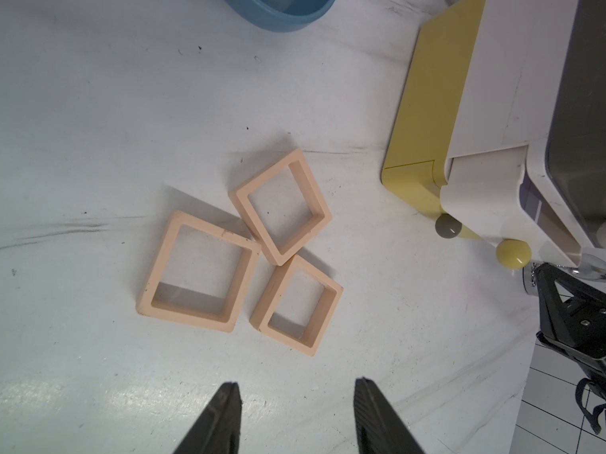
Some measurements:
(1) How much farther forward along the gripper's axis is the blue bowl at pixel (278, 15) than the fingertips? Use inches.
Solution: roughly 6.2 inches
